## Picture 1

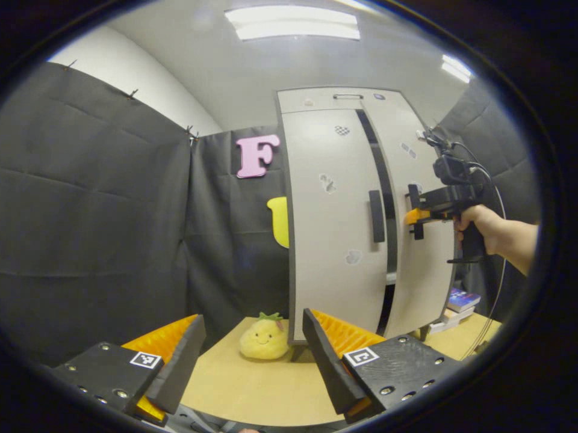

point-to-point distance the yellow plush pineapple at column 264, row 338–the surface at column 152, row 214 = 33.1 inches
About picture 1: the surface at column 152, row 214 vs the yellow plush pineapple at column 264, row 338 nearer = the yellow plush pineapple at column 264, row 338
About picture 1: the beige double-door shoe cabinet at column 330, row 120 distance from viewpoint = 22.3 inches
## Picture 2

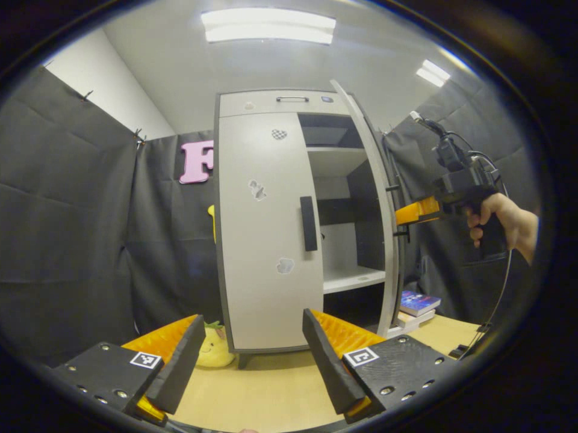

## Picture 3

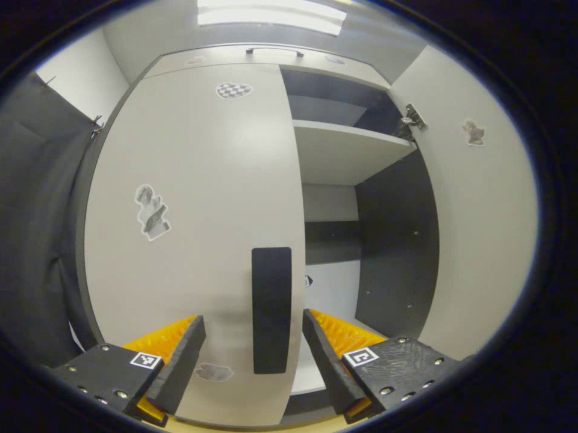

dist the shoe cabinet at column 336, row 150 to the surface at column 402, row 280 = 12.8 inches
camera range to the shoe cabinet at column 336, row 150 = 13.2 inches
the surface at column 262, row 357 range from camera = 4.9 inches
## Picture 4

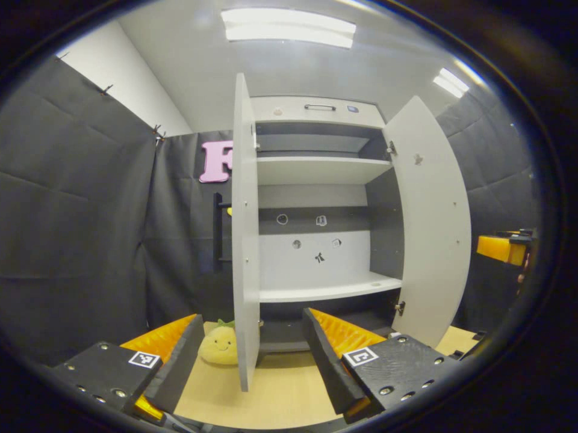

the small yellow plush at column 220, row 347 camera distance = 8.0 inches
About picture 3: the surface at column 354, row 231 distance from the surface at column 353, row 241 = 1.3 inches
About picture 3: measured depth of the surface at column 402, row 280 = 13.3 inches
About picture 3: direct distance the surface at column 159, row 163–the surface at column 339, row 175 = 15.8 inches
